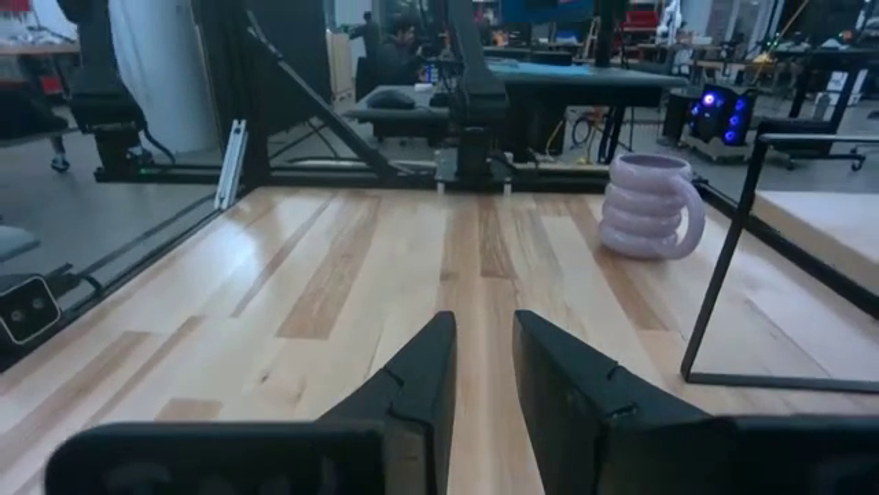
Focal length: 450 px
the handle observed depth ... 18 inches
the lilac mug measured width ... 4 inches
